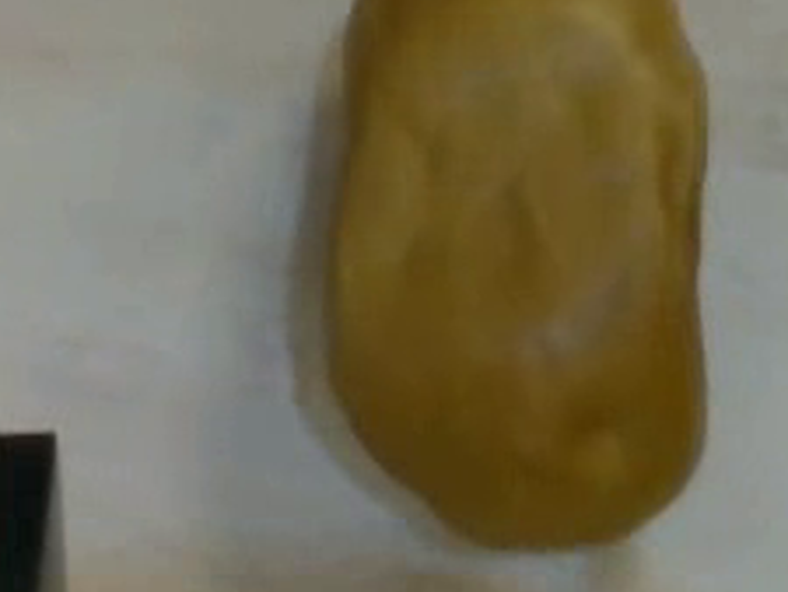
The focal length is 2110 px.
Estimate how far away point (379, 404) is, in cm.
30.8
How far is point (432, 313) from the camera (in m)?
0.302
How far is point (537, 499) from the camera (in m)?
0.303
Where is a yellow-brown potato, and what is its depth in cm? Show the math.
Location: (527, 117)
Endpoints: (335, 233), (699, 238)
Apparent size = sqrt((699 - 335)^2 + (238 - 233)^2) = 364 px
True size ≈ 5.2 cm
Distance = focal length * true size / apparent size = 2110 * 5.2 / 364 = 30.1 cm
